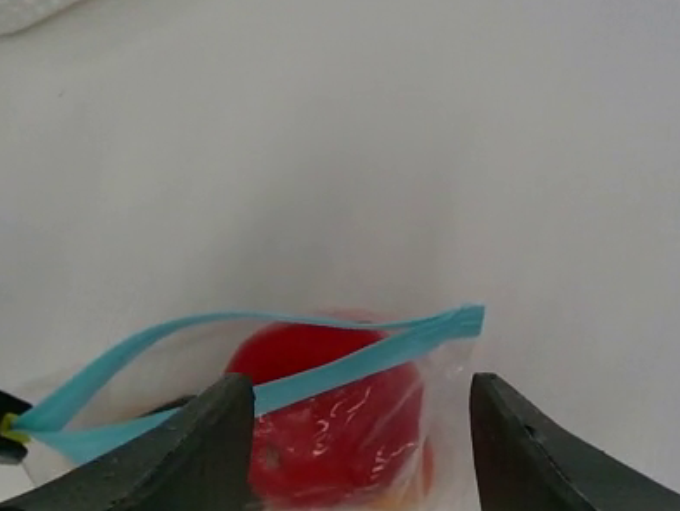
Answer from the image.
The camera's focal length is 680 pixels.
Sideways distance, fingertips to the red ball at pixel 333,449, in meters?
Close to 0.012 meters to the left.
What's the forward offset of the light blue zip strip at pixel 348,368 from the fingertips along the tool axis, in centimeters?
I'd say 5.1 centimeters.
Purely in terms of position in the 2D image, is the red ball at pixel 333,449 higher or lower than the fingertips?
The red ball at pixel 333,449 is lower in the 2D image.
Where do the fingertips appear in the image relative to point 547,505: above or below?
In the image, the fingertips are above point 547,505.
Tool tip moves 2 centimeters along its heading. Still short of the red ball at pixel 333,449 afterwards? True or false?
True.
